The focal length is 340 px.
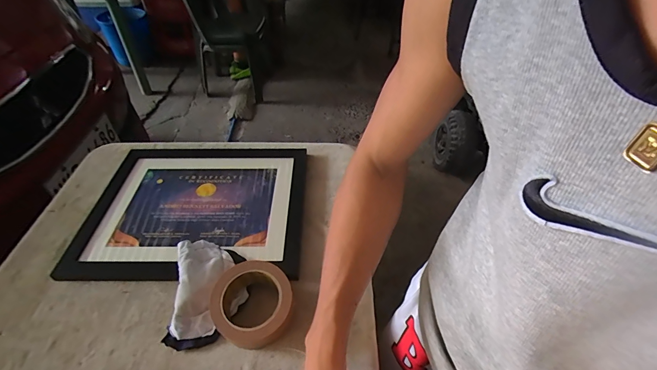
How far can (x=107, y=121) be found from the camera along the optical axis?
56.50 inches

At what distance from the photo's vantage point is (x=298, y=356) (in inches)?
18.22

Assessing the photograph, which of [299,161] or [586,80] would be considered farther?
[299,161]

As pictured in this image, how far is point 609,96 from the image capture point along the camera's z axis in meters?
0.15

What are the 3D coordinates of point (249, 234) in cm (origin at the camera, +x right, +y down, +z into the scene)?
(-13.8, 8.7, 59.8)

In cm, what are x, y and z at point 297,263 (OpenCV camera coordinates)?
(-5.1, 12.9, 56.0)

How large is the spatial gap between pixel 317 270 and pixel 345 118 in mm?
1877

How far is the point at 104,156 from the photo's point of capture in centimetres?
77.1

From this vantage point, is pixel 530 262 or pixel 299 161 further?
pixel 299 161

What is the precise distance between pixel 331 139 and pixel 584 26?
2.13 meters

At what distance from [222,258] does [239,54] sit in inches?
82.18

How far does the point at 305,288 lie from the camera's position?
53.8 cm

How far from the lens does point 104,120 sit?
4.643 feet

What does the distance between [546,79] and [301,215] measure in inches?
19.73

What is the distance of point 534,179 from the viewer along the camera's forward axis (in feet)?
0.60

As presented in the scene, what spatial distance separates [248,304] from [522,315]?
0.40 metres

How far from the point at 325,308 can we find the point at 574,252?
24.8 centimetres

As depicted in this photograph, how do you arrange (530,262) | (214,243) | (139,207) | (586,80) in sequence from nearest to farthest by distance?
(586,80)
(530,262)
(214,243)
(139,207)

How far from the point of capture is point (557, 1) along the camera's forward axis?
15.4cm

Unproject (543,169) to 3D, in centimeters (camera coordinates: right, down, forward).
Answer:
(11.3, -0.8, 17.9)

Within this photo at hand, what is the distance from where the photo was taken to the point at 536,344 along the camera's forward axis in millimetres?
227

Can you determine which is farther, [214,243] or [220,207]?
[220,207]

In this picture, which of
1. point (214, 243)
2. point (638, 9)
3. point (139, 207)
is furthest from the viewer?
point (139, 207)
